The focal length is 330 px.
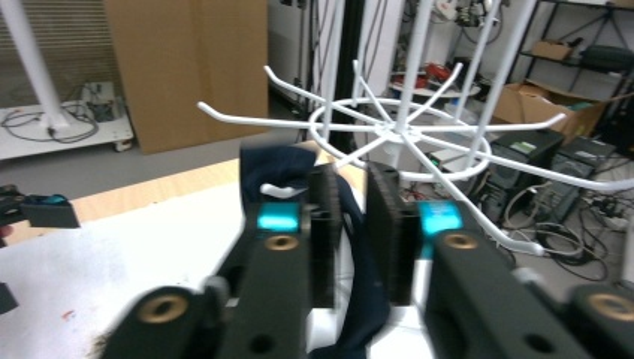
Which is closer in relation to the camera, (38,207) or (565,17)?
(38,207)

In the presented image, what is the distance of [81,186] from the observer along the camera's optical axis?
1531 millimetres

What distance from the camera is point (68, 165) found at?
1.666 m

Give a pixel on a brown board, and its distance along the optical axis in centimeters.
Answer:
(187, 71), 169.4 centimeters

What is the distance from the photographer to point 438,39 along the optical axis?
9.151ft

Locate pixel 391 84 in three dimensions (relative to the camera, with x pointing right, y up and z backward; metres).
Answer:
(0.632, 0.805, -2.768)

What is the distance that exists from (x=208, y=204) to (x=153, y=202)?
0.284 ft

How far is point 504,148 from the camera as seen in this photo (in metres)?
1.356

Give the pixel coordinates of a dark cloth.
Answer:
[368,283]

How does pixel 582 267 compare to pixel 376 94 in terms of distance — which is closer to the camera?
pixel 582 267

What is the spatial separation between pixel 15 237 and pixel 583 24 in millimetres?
3517

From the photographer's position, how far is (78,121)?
1.850m

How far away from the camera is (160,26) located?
5.018 ft

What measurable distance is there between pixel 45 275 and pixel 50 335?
0.077 metres

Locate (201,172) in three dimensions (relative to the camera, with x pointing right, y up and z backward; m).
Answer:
(-0.189, 0.010, -0.530)

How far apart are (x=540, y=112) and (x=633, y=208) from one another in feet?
2.674

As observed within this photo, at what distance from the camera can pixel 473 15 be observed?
2.573m

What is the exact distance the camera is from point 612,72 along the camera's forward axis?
2.201 m

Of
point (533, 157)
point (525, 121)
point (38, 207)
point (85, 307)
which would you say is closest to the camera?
point (38, 207)
